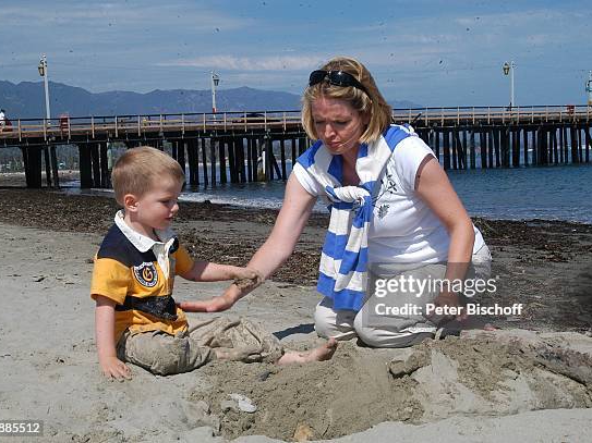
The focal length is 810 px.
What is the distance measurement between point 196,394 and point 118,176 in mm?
1185

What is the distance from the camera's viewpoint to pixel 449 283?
13.0 feet

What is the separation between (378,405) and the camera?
11.8ft

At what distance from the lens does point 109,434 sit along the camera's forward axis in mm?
3385

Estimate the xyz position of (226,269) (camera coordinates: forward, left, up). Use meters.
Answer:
(4.51, 0.39, -0.27)

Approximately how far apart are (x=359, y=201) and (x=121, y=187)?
123cm

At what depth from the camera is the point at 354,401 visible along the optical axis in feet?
12.0

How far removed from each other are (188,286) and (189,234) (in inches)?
266

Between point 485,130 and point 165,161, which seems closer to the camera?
point 165,161

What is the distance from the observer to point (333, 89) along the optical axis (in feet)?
13.2

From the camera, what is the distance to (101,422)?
3508 mm

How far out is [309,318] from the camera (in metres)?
5.73

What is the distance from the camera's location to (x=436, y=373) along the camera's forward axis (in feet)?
12.2

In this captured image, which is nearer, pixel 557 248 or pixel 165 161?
pixel 165 161

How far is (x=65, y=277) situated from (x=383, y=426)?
4.49 m

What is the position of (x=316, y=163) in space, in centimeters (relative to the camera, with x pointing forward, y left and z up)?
(444, -11, 32)

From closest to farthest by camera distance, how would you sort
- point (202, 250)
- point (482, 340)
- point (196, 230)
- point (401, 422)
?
1. point (401, 422)
2. point (482, 340)
3. point (202, 250)
4. point (196, 230)

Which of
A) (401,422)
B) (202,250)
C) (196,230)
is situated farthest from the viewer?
(196,230)

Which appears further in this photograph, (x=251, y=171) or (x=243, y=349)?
(x=251, y=171)

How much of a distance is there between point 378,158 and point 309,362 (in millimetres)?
1113

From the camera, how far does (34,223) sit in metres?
14.5

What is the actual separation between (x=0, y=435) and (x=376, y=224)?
6.80ft

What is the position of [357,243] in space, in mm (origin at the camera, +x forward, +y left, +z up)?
(4283, -323, -115)
